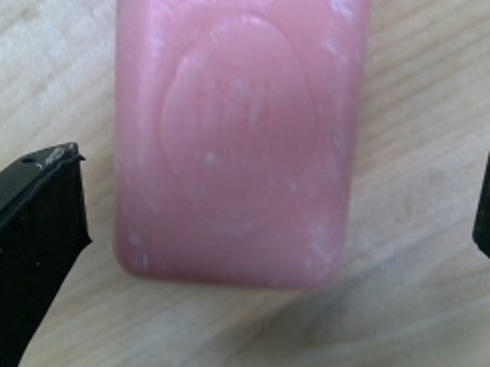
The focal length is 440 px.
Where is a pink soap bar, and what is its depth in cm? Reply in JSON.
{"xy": [246, 1], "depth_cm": 8.4}
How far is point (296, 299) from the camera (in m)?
0.13
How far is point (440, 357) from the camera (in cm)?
13.3
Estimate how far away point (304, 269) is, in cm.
9.4
